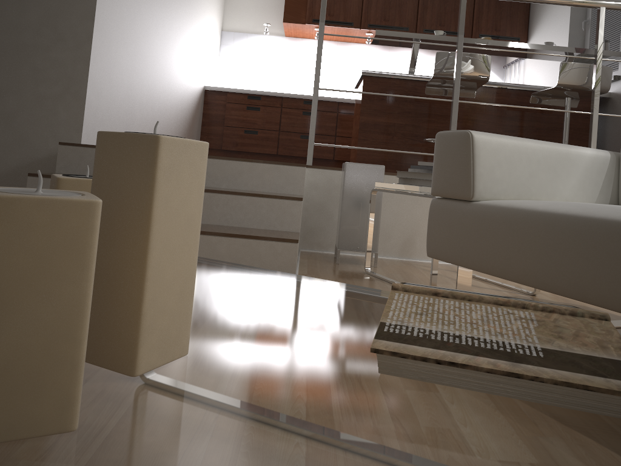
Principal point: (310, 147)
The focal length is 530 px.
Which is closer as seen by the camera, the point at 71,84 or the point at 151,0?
the point at 71,84

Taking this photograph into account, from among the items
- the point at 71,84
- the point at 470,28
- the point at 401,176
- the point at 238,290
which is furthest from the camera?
the point at 470,28

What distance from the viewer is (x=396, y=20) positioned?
231 inches

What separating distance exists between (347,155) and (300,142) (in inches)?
20.8

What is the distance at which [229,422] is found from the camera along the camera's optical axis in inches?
13.4

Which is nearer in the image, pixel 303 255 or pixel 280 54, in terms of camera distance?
pixel 303 255

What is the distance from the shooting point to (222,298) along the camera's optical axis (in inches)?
25.8

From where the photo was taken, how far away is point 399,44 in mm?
4192

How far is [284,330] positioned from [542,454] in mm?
272

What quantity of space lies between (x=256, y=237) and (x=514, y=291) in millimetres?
1092

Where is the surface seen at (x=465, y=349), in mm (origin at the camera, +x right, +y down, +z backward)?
(122, 159, -419)

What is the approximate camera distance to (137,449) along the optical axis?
30 cm

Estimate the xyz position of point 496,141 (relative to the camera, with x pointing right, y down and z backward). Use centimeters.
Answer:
(54, -2, -154)

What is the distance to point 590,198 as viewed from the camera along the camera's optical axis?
1.68 metres

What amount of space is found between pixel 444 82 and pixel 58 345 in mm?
3623

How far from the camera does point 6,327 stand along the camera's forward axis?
0.29 m

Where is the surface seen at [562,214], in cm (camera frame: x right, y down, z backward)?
(58, 15, -122)

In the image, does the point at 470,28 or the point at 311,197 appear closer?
the point at 311,197

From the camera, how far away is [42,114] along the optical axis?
283cm

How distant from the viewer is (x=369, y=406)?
1.26 ft

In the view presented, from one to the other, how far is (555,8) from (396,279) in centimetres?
413

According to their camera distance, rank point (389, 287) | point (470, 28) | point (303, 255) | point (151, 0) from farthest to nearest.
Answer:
1. point (470, 28)
2. point (151, 0)
3. point (303, 255)
4. point (389, 287)

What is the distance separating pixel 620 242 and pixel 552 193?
544 mm
